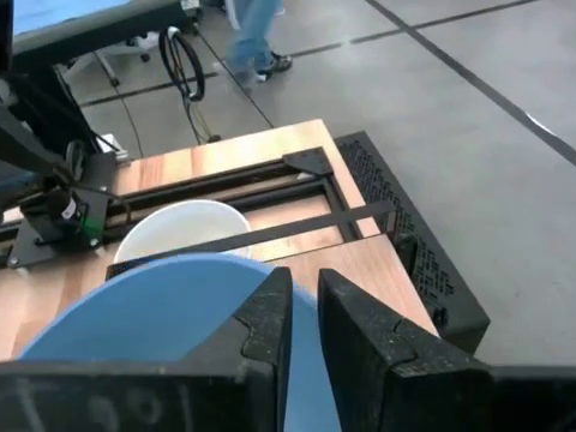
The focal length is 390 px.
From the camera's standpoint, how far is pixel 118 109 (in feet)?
8.563

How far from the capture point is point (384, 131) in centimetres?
213.6

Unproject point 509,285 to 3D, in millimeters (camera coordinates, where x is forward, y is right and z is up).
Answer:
(1404, 794, -248)

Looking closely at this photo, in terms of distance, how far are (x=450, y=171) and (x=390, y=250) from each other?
1751 millimetres

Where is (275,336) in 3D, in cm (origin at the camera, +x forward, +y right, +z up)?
(6.6, -0.2, -2.1)

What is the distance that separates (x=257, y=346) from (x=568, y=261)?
1.747 metres

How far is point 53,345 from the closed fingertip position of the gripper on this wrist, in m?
0.112

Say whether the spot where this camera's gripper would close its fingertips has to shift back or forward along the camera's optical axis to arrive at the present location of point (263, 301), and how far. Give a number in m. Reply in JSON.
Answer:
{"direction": "back", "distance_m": 0.029}

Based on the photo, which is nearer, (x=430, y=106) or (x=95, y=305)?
(x=95, y=305)

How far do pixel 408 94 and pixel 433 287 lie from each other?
1.908m

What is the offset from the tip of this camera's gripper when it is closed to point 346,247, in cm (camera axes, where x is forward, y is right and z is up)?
(17.0, 3.5, -0.4)

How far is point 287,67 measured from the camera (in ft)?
9.090

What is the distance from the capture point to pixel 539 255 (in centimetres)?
148.4

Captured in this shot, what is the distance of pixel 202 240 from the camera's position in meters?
0.476

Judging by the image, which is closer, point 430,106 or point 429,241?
point 429,241

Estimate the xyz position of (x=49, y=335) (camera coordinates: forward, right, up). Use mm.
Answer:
(147, -94, -47)

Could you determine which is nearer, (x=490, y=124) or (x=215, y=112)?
(x=490, y=124)

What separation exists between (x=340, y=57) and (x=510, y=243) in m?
1.859

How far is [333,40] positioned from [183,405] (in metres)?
3.328

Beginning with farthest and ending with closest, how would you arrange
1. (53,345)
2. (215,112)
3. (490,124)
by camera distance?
(215,112), (490,124), (53,345)

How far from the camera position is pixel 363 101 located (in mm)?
2369

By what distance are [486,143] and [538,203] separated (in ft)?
1.460

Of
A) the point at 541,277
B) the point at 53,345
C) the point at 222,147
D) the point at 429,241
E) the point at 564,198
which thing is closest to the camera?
the point at 53,345

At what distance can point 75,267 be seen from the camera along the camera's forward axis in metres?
0.507

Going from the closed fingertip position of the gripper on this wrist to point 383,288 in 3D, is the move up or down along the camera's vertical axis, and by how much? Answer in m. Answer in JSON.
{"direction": "down", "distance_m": 0.028}

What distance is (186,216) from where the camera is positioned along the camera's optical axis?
464 mm

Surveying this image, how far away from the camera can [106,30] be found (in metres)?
0.750
